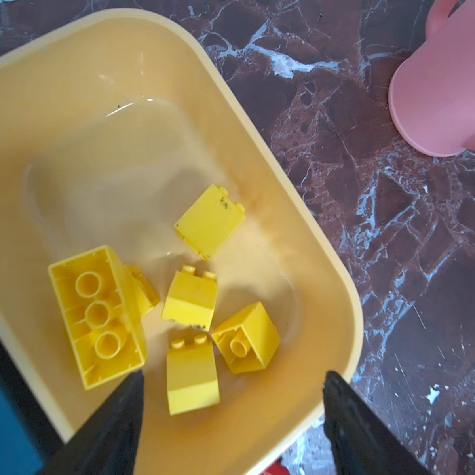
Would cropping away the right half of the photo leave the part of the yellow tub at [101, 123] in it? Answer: yes
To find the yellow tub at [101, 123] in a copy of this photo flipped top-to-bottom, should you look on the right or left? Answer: left
